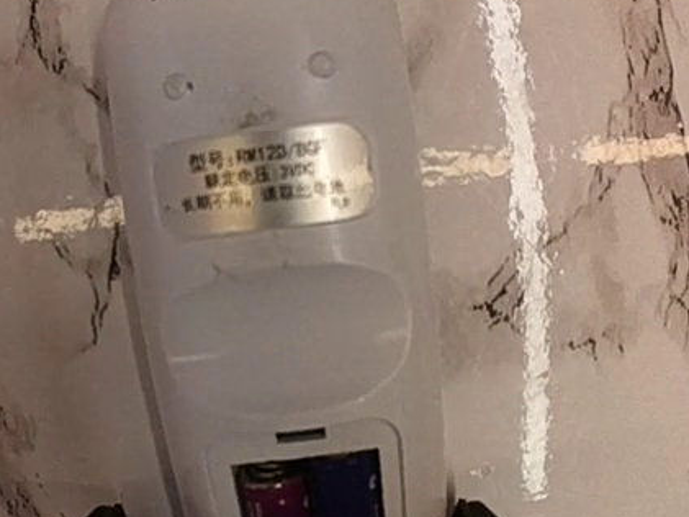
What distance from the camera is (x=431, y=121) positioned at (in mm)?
89

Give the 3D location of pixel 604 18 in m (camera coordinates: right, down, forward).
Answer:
(0.049, -0.044, 0.089)

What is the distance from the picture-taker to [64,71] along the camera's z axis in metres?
0.082

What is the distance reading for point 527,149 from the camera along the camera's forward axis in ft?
0.300

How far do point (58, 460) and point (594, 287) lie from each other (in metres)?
0.107

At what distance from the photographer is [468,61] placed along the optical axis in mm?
88

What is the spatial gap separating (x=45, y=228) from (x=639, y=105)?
11.0 cm

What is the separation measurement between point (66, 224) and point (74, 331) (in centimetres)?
1.9

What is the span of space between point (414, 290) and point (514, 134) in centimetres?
3.7

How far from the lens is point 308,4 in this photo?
0.066 meters

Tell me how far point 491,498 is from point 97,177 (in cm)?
9.5

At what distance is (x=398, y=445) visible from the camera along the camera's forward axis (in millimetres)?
76

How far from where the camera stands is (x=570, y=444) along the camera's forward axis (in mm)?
101

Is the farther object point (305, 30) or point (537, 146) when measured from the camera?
point (537, 146)

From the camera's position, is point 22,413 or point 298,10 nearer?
point 298,10

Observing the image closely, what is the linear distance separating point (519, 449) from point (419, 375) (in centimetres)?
4.0

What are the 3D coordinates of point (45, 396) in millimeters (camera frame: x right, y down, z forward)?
(-55, 26, 90)

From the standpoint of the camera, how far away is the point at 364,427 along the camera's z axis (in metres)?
0.074

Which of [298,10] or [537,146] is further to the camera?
[537,146]

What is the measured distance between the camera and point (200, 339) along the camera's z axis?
0.233ft

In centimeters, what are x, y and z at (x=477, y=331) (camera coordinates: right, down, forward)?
(2.3, 1.3, 9.5)
